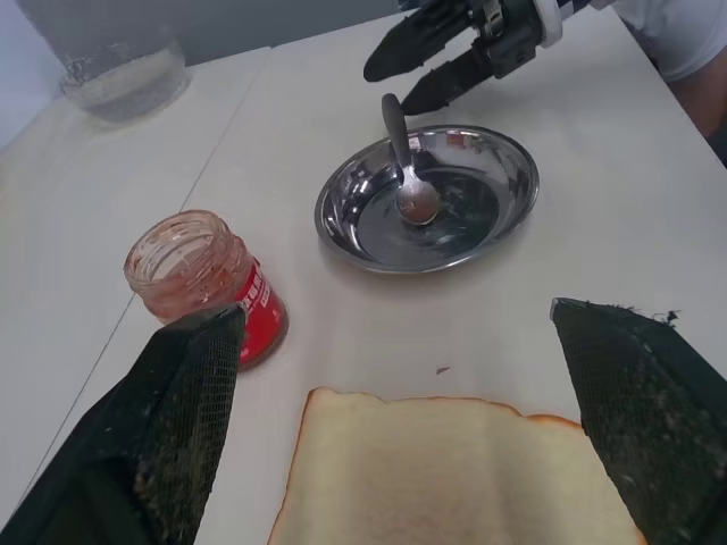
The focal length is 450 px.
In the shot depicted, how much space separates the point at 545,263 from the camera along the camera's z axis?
0.249m

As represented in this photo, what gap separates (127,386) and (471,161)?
0.280m

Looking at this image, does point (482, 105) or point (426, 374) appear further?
point (482, 105)

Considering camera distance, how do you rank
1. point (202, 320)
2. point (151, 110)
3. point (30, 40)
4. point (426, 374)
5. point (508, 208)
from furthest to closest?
point (30, 40) > point (151, 110) > point (508, 208) > point (426, 374) > point (202, 320)

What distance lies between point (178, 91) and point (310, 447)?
566 millimetres

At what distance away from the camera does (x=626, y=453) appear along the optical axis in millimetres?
75

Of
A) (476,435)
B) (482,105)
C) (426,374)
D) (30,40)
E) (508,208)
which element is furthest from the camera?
(30,40)

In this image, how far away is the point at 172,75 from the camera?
59.1cm

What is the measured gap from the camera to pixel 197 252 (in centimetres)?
21.5

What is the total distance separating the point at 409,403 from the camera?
0.202 meters

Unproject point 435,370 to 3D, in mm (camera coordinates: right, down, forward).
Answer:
(36, 47, 224)

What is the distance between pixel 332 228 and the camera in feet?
0.951

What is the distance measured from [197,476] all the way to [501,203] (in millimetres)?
245

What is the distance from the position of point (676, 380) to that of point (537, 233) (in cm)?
21.5

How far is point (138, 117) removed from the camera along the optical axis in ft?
1.928

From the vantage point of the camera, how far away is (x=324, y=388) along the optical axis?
0.733 ft

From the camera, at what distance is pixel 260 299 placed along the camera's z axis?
23.7cm

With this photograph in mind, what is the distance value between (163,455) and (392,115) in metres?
0.287

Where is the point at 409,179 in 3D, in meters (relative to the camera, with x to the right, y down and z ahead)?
(0.032, -0.066, 0.308)

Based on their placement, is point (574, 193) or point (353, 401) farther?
point (574, 193)

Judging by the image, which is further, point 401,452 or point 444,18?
point 444,18

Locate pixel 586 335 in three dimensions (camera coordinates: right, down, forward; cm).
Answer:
(4.3, 1.1, 8.7)
